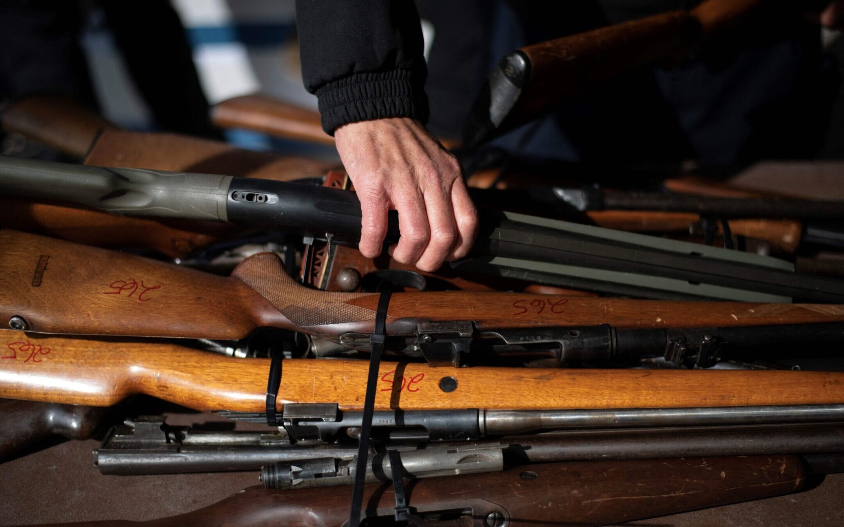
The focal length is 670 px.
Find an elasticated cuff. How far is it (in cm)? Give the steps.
Pixel: (371, 98)
Opposite edges: (319, 104), (424, 93)
Size in the image = sqrt((424 - 319)^2 + (104 - 93)^2) = 106 px
Actual size ≈ 9.2 cm
Distance = focal length * actual size / size in the image = 670 * 9.2 / 106 = 58.2 cm
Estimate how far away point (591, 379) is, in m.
0.530
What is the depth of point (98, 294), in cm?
53.8
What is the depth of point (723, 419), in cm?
52.0
